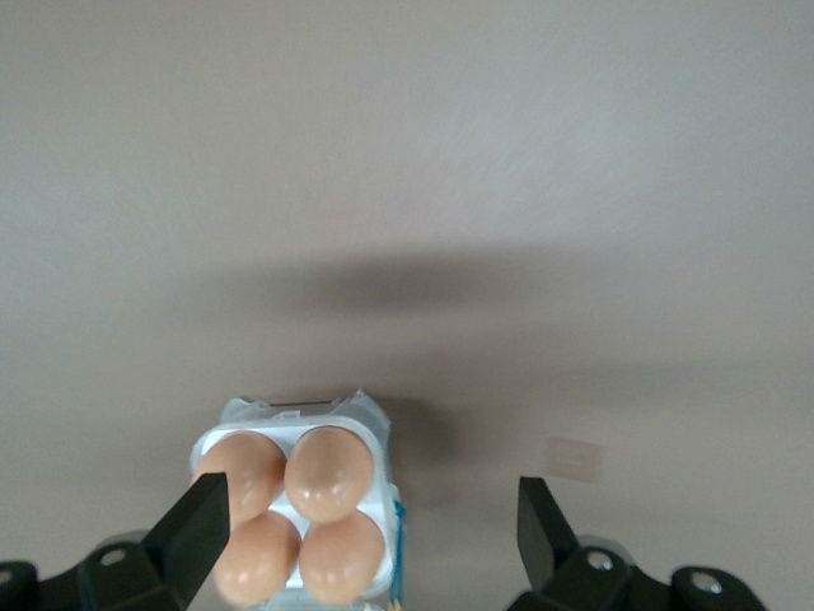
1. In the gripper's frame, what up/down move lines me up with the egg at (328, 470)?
You'd move 2.5 cm down.
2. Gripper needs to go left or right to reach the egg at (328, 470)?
Looks like left.
